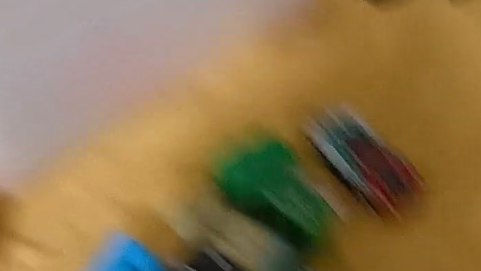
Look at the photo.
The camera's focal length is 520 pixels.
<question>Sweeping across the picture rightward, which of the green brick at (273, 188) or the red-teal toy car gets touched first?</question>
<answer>The green brick</answer>
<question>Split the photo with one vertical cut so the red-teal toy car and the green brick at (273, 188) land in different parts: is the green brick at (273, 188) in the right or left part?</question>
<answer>Left</answer>
